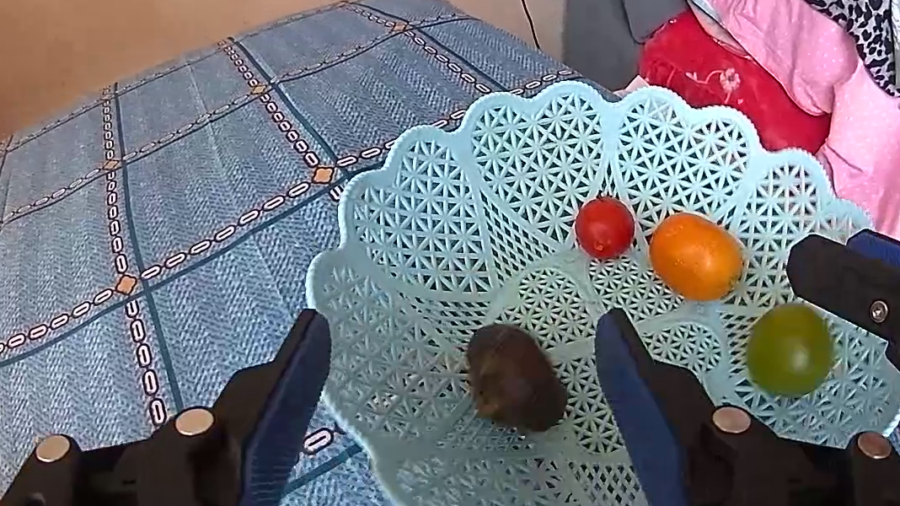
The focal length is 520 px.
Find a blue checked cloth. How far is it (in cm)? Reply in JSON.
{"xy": [83, 281], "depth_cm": 23.4}
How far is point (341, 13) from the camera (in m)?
0.48
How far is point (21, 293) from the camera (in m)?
0.22
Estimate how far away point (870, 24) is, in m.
0.77
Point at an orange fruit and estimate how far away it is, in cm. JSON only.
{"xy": [696, 258], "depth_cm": 19.5}
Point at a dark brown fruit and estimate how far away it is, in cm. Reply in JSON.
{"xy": [513, 379], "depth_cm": 16.2}
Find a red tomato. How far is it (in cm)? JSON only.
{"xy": [602, 219], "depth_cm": 22.5}
